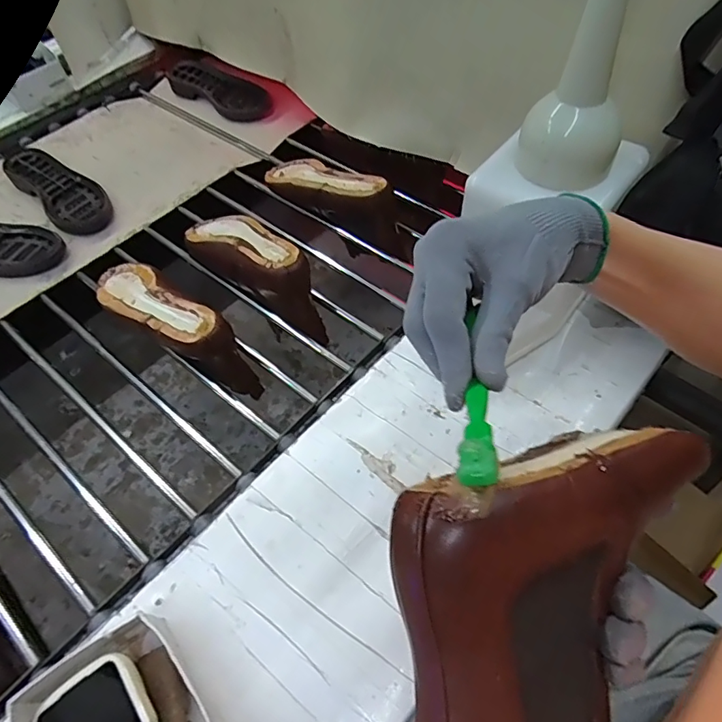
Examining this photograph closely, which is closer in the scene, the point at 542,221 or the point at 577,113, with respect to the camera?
the point at 542,221

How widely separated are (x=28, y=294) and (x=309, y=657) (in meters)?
0.617

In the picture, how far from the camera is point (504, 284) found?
0.828 ft

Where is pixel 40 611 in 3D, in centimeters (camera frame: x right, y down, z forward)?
(-40.6, 31.7, 64.3)

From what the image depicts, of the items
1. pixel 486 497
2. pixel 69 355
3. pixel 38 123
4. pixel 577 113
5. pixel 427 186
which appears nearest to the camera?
pixel 486 497

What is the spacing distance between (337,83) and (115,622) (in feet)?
2.440

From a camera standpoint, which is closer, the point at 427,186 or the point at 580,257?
the point at 580,257

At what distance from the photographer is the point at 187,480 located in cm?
71.8

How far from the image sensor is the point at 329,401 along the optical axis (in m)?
0.579

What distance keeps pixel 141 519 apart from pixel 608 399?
61.2cm

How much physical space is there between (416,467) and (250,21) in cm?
75.9

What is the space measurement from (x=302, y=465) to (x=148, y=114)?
2.711 feet

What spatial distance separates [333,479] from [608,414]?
29.1cm

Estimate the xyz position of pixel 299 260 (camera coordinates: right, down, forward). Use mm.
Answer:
(-74, -121, 597)

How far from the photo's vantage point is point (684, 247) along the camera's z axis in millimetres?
303

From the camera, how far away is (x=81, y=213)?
777mm

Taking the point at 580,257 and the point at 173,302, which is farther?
the point at 173,302

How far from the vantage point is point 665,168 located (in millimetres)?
435

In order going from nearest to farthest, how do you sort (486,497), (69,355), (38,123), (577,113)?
(486,497) < (577,113) < (69,355) < (38,123)

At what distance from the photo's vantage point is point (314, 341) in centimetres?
63.2

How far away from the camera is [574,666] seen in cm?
21.5

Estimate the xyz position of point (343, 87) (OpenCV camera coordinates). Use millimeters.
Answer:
(-26, -417, 745)

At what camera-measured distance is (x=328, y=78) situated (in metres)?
0.758
